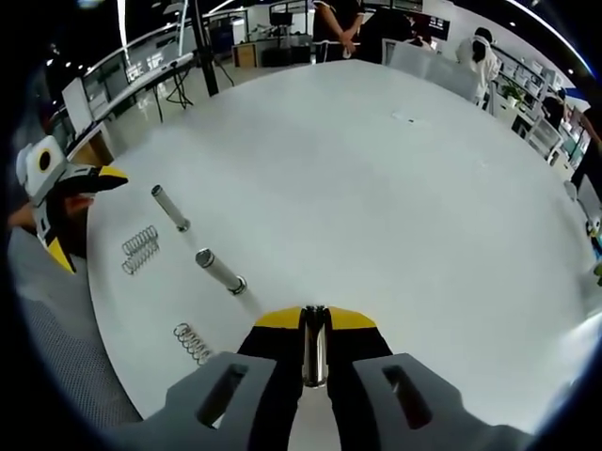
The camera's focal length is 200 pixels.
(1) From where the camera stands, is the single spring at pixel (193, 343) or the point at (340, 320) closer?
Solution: The point at (340, 320)
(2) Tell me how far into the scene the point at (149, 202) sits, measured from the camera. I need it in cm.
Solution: Approximately 21.0 centimetres
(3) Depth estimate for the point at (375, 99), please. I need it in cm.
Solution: Approximately 38.0 centimetres
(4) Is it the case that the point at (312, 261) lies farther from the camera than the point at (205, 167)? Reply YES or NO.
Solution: NO
